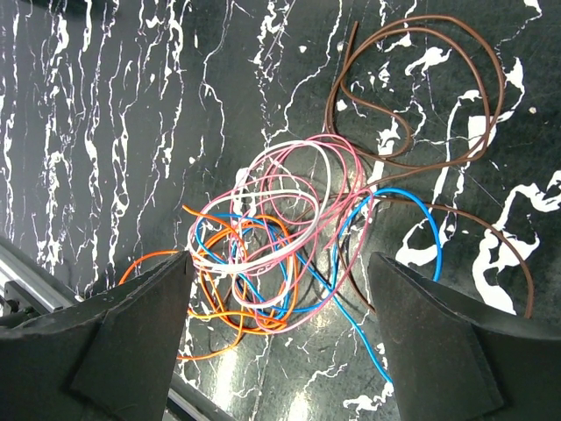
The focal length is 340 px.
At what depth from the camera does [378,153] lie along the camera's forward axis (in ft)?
0.67

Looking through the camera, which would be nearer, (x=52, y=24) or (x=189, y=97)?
(x=189, y=97)

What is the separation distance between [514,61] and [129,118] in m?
0.31

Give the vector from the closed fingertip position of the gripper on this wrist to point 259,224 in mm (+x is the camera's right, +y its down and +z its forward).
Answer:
(-16, -12, 98)

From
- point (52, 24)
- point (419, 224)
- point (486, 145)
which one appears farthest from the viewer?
point (52, 24)

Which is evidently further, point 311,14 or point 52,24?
point 52,24

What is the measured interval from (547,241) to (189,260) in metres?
0.17

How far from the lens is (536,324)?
2.73 inches

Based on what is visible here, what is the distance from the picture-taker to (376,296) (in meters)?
0.14

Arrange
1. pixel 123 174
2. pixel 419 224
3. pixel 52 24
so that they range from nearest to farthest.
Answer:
pixel 419 224, pixel 123 174, pixel 52 24

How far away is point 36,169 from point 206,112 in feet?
1.02

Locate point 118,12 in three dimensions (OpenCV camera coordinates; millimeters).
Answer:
(-160, -195, 328)

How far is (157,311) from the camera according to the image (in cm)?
10.5

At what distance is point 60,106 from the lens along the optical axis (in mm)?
398

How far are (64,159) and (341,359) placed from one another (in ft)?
1.25

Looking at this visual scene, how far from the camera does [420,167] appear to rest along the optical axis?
0.620 ft

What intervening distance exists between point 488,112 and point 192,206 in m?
0.22

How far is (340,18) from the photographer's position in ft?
0.69

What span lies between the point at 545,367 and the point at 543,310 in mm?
145

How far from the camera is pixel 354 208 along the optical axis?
212 mm

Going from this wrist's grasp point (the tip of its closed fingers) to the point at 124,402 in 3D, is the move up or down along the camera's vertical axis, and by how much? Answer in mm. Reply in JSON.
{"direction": "down", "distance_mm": 27}

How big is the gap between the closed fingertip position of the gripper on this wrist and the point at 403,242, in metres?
0.09

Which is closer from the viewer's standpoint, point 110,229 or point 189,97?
point 189,97

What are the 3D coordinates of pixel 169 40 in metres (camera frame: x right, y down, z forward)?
(-0.098, -0.149, 0.292)

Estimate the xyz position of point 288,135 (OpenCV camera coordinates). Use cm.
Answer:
(0.3, -5.4, 23.5)

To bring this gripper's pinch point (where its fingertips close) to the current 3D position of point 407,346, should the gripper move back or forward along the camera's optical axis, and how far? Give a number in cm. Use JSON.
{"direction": "back", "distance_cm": 4.6}

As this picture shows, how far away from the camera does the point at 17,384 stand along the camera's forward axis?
5.5 centimetres
